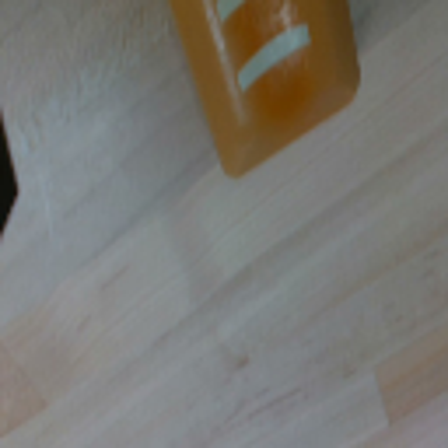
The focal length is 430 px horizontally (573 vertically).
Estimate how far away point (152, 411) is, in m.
0.200
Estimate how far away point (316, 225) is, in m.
0.170
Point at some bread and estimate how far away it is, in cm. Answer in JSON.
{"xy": [267, 75], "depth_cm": 12.3}
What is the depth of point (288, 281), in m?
0.180
